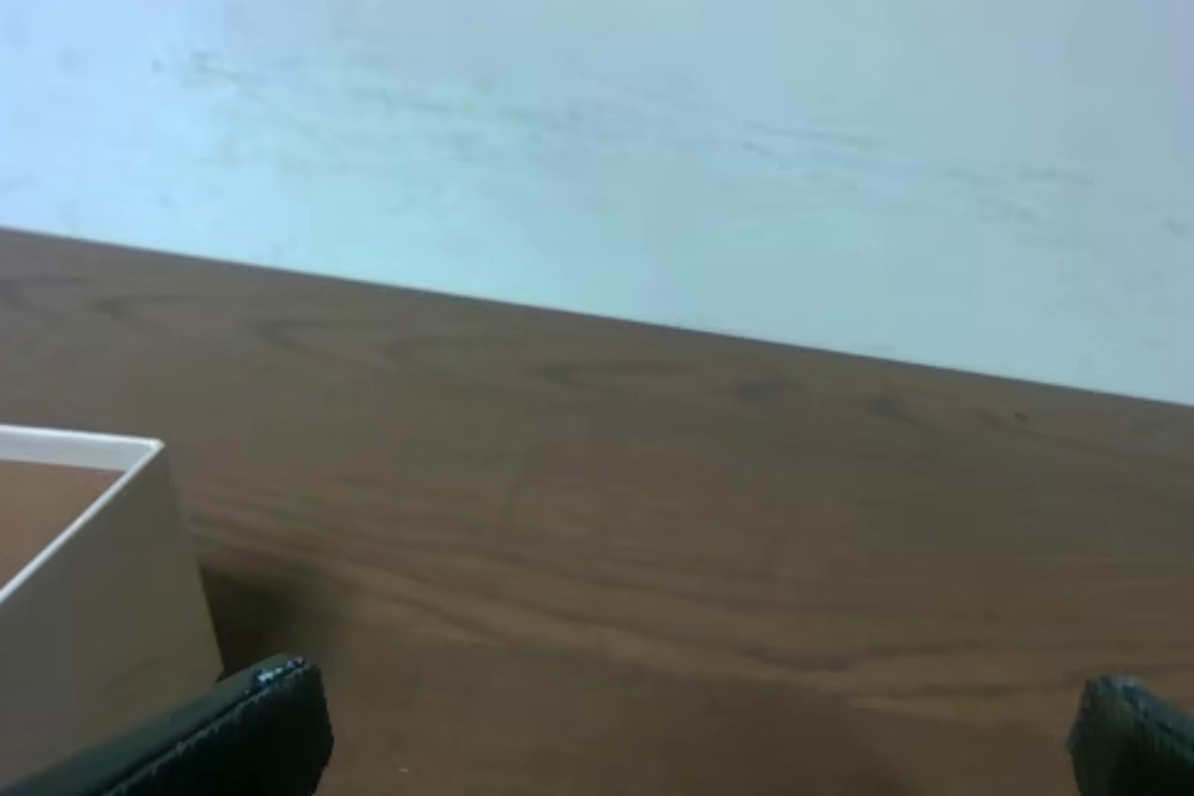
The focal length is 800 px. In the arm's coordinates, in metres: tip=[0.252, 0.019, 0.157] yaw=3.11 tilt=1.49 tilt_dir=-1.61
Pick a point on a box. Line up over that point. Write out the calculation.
Box: pixel (92, 536)
Where the gripper would land: below the image
Error right in the image ≈ -0.158 m
Error up in the image ≈ 0.106 m
Image right, in the arm's axes = (cos(yaw), sin(yaw)) = (cos(3.11), sin(3.11)) = (-1.000, 0.032)
Image up, in the arm's axes = (-sin(yaw), cos(yaw)) = (-0.032, -1.000)
Move = error right × image right + error up × image up = -0.158 × (-1.000, 0.032) + 0.106 × (-0.032, -1.000) = (0.155, -0.111) m
Target = tip + move = (0.252, 0.019) + (0.155, -0.111) = (0.407, -0.092) m
Length of the move = √(0.155² + (-0.111)²) = 0.191 m
Already lined up (within 0.02 m)? 0.191 ≥ 0.02, so no
